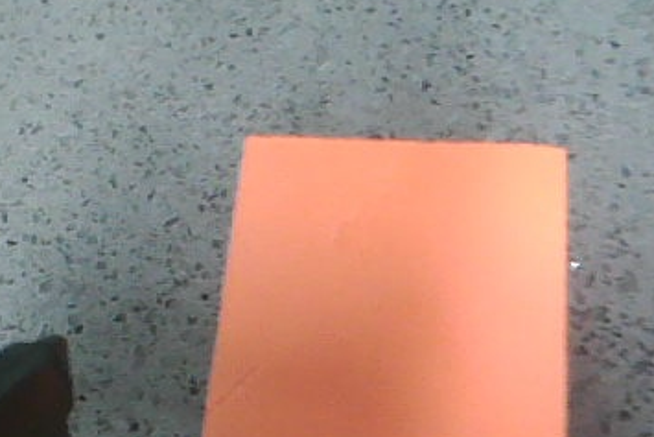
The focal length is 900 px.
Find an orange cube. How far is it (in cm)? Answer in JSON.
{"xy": [389, 360], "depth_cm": 15.1}
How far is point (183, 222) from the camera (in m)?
0.229
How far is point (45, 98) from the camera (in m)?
0.246
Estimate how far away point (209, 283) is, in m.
0.223
